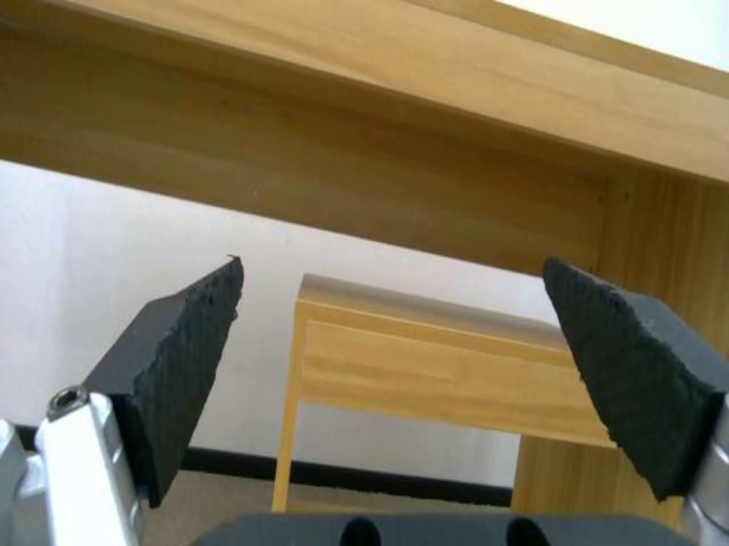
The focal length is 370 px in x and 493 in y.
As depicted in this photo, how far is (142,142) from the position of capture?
679mm

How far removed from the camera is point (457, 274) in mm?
1078

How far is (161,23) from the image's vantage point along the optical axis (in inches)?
14.55

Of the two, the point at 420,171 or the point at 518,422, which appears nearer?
the point at 518,422

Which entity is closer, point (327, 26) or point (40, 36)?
point (327, 26)

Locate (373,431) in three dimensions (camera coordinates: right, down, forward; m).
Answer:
(0.026, 0.337, 1.032)

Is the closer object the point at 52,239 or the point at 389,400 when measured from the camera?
the point at 389,400

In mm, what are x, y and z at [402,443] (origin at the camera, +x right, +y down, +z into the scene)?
(109, 365, 1044)

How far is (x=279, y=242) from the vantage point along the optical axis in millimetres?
1012

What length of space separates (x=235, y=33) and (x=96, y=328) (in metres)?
0.858

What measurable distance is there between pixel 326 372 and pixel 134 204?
0.806m

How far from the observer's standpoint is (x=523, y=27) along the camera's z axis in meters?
0.420

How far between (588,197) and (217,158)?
2.545 ft

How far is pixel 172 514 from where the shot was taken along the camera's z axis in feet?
2.705

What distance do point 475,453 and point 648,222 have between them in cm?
64.4

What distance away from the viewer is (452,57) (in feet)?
1.355

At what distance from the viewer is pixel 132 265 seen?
0.964 meters

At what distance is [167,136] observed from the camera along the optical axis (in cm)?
68.2

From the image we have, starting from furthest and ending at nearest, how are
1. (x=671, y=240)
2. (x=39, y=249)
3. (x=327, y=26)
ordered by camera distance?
(x=39, y=249), (x=671, y=240), (x=327, y=26)

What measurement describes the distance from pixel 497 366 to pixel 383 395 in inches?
5.84

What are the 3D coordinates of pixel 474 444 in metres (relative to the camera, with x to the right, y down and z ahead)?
(0.322, 0.379, 1.073)

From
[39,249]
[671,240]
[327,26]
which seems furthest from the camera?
[39,249]

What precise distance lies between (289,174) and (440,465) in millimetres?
756
